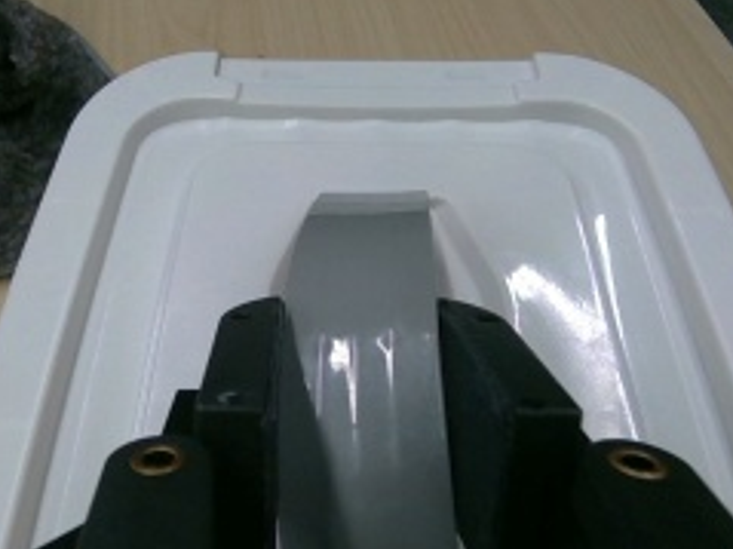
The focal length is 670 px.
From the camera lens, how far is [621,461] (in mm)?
73

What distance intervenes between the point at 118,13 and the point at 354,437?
0.43 metres

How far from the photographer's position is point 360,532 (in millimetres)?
88

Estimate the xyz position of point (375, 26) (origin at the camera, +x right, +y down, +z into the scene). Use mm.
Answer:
(5, -166, 457)

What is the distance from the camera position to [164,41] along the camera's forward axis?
42.6 cm

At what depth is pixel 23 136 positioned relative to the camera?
34.6 centimetres

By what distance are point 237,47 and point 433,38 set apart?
0.13 metres

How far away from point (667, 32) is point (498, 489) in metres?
0.48

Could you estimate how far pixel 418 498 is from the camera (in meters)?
0.09

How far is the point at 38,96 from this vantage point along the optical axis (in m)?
0.36

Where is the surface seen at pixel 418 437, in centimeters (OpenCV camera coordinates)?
(0.7, 2.3, 9.5)

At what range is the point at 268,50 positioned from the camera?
1.410ft

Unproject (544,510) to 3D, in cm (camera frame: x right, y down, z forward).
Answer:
(2.0, 2.7, 7.9)

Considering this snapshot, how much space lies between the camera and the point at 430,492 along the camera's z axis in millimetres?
91

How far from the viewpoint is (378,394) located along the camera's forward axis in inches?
3.91
